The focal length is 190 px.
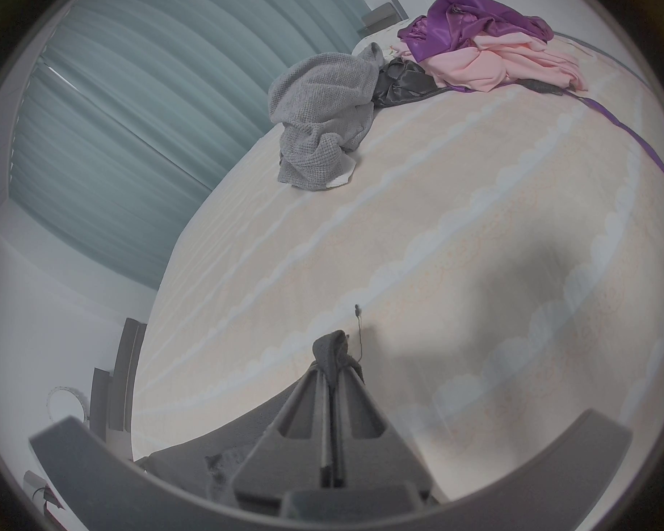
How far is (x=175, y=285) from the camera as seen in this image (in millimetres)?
495

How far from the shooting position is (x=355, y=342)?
0.108m

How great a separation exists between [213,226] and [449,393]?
0.569 metres

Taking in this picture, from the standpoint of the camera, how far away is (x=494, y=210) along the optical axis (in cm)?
9.2

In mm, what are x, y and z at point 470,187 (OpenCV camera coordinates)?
(96, -54, 107)

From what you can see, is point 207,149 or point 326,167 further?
point 207,149

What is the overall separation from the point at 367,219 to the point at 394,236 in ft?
0.102

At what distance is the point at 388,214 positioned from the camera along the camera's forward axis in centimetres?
13.8

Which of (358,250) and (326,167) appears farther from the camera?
(326,167)

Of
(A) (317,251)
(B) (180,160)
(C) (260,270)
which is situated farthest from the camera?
(B) (180,160)

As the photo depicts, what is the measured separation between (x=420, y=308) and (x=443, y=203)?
0.243ft

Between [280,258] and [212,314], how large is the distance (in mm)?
144

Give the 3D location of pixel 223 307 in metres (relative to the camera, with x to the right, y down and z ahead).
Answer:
(-0.143, 0.055, 0.221)

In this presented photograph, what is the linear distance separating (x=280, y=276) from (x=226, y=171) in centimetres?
141.3

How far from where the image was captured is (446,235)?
0.105 metres

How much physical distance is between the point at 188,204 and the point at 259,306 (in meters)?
1.619

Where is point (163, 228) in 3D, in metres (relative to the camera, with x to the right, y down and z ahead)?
(-1.513, -0.343, 1.310)

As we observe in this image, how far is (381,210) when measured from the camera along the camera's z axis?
14.4 centimetres

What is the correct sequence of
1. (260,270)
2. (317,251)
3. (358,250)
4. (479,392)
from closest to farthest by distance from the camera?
(479,392), (358,250), (317,251), (260,270)

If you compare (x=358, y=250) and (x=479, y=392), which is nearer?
(x=479, y=392)

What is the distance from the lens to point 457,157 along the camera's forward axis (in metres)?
0.124

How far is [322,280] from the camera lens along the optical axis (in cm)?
14.6

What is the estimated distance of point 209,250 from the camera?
374mm
